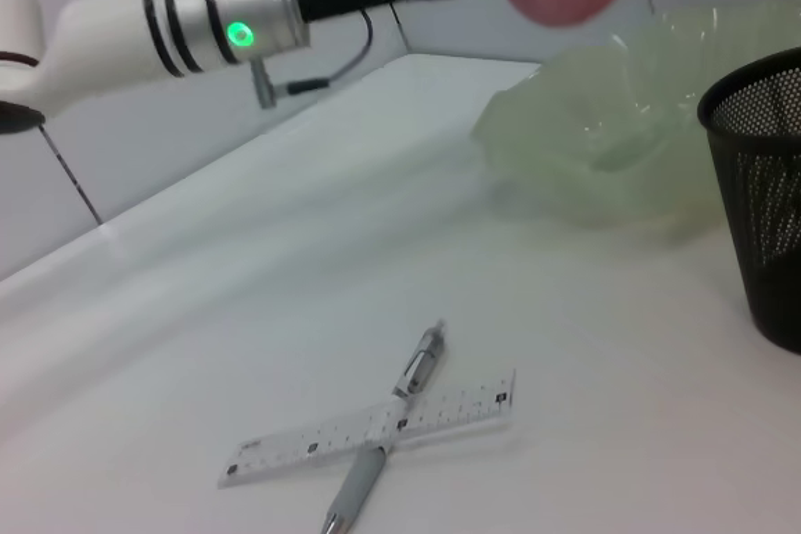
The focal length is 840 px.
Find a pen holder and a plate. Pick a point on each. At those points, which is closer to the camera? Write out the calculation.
Pen holder: at (764, 203), depth ≈ 32.5 cm
Plate: at (611, 139), depth ≈ 57.8 cm
Compare the depths: 32.5 < 57.8
Answer: pen holder
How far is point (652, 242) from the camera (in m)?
0.47
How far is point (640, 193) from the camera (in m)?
0.45
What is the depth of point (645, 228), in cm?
48.1
